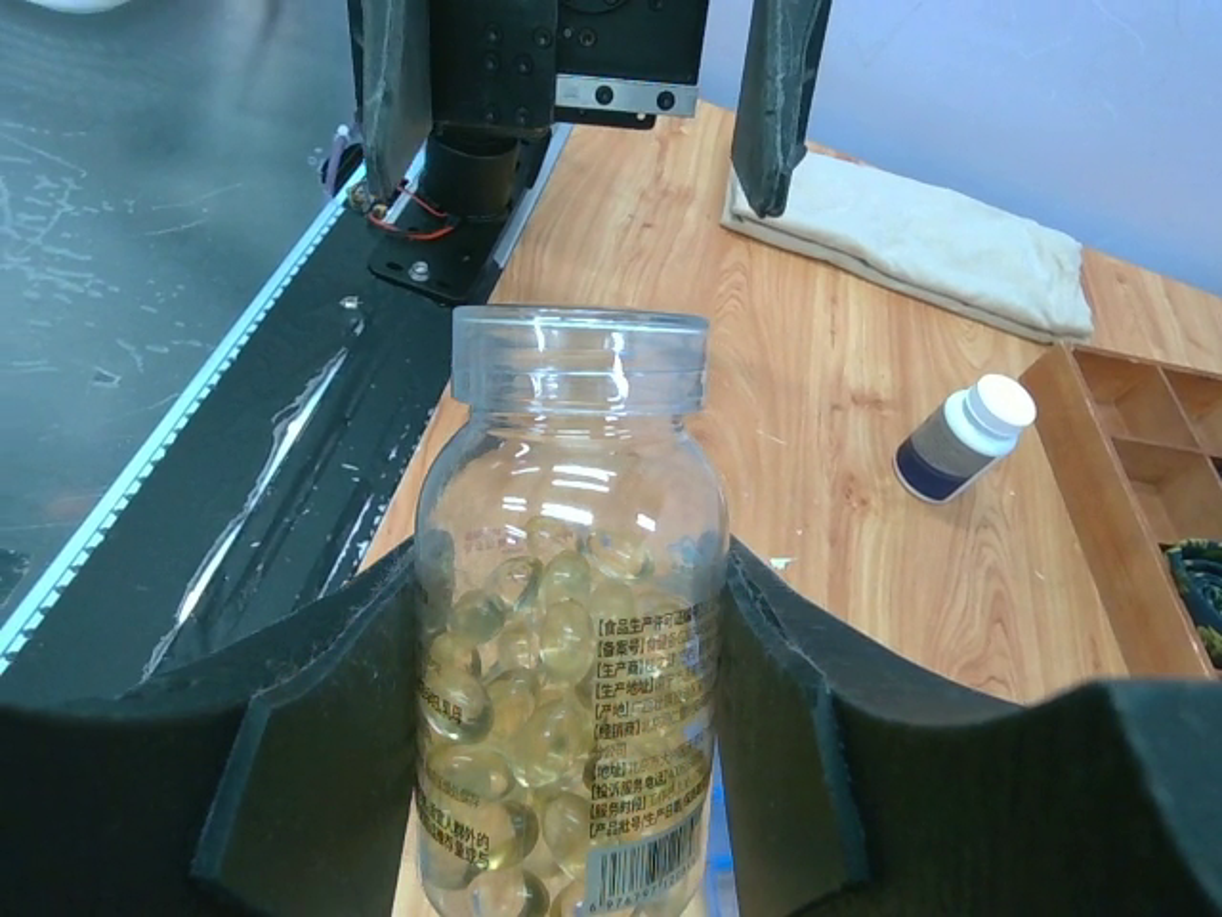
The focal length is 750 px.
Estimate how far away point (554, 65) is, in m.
0.227
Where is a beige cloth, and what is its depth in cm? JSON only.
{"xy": [930, 243], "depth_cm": 63.7}
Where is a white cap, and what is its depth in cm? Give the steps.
Pixel: (999, 402)
Edges: (978, 381), (1025, 428)
Size in the image = sqrt((1025 - 978)^2 + (428 - 381)^2) = 66 px
Real size: about 3.9 cm
Distance from the camera = focal length * real size / size in the image = 750 * 3.9 / 66 = 44.3 cm
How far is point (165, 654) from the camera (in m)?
0.333
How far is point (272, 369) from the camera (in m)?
0.428
